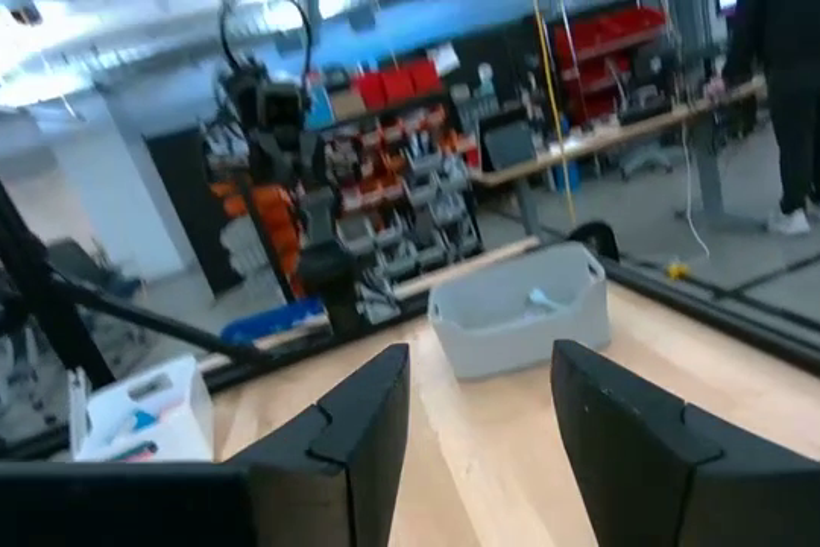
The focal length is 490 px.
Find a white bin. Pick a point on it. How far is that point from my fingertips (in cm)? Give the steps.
Where the fingertips would meet: at (480, 360), depth ≈ 10.9 cm
White bin: at (498, 331), depth ≈ 51.9 cm
Forward = object depth - fingertip depth = 51.9 - 10.9 = 41.0 cm
Right of the fingertips ≈ 6.0 cm
Down from the fingertips ≈ 4.0 cm
Total distance = √(forward² + right² + down²) = √(41.0² + 6.0² + 4.0²) = 41.6 cm
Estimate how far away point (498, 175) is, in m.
2.295
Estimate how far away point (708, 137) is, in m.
2.836
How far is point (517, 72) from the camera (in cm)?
431.3
